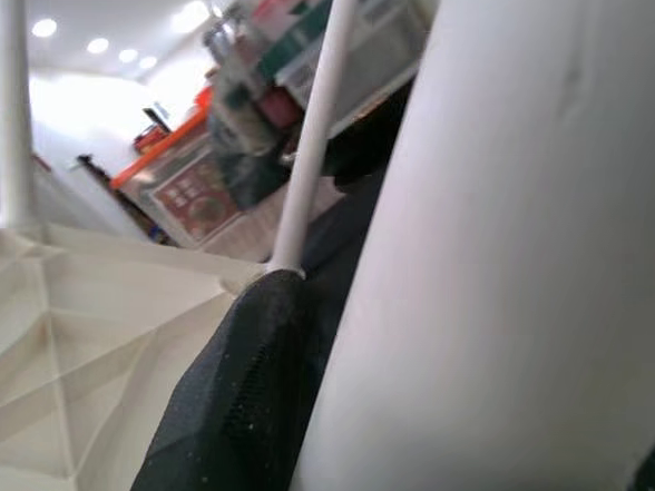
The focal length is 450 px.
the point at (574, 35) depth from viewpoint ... 54 mm
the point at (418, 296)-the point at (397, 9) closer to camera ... The point at (418, 296)
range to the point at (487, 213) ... 60 mm
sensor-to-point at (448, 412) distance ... 65 mm
